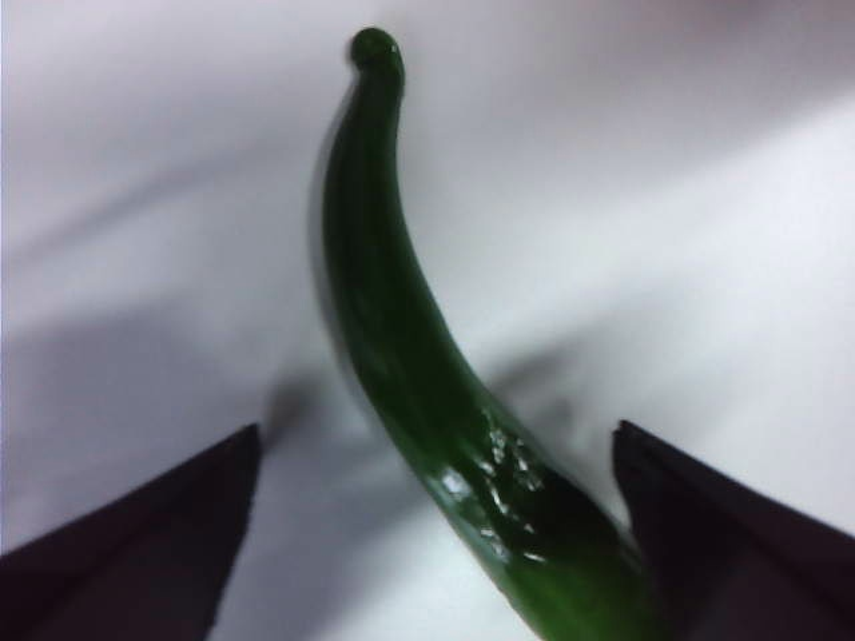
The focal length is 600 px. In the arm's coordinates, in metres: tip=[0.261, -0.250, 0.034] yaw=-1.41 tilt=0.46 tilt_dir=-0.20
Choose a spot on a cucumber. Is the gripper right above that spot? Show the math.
Cucumber: pixel (429, 401)
Where the gripper would land: (437, 444)
Offset right in the picture ≈ -0.003 m
Offset up in the picture ≈ 0.010 m
Picture right, in the arm's axes = (cos(yaw), sin(yaw)) = (cos(-1.41), sin(-1.41)) = (0.160, -0.987)
Picture up, in the arm's axes = (-sin(yaw), cos(yaw)) = (0.987, 0.160)
Move = offset right · picture right + offset up · picture up = -0.003 · (0.160, -0.987) + 0.010 · (0.987, 0.160) = (0.009, 0.005) m
Goal = tip + move = (0.261, -0.250) + (0.009, 0.005) = (0.270, -0.245) m
Length of the move = √(0.009² + 0.005²) = 0.010 m
Lined up (within 0.02 m)? 0.010 < 0.02, so yes
